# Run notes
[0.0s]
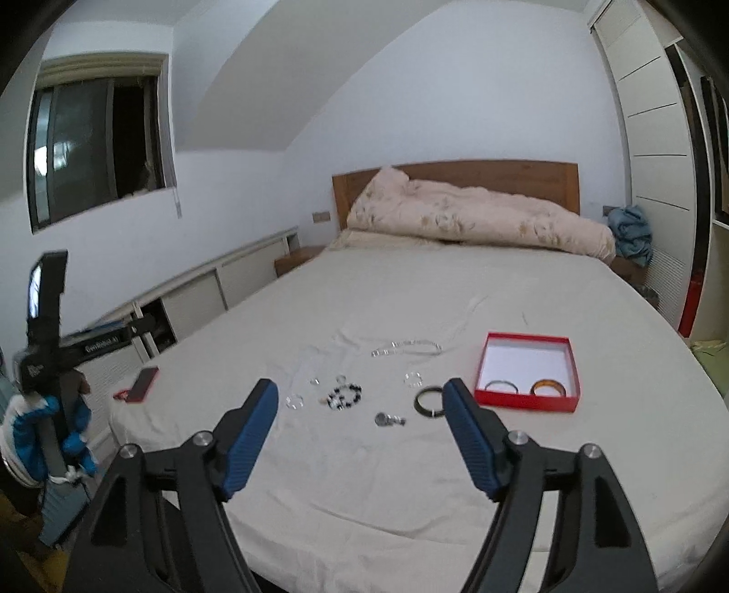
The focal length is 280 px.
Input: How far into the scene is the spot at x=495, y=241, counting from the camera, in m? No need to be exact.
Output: 1.4 m.
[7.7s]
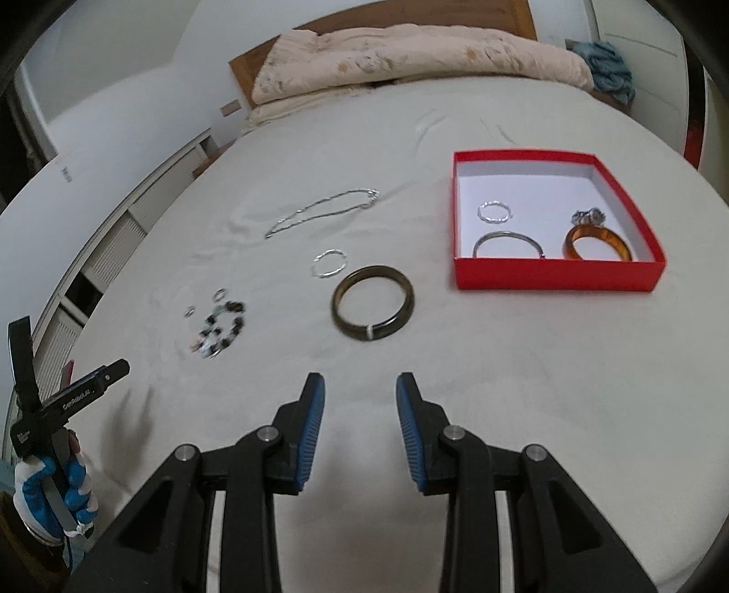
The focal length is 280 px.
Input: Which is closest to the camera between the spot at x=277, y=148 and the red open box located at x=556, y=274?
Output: The red open box located at x=556, y=274.
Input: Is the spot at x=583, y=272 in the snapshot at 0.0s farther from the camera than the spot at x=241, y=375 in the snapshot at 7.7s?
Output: Yes.
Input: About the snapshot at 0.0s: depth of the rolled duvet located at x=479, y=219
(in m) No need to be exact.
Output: 1.4 m.
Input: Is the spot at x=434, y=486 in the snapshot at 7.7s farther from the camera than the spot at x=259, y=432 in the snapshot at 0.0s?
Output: No.
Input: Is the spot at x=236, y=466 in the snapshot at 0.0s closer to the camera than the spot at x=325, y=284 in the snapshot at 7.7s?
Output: Yes.
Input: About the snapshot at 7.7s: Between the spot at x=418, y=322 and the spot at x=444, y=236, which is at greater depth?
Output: The spot at x=444, y=236.
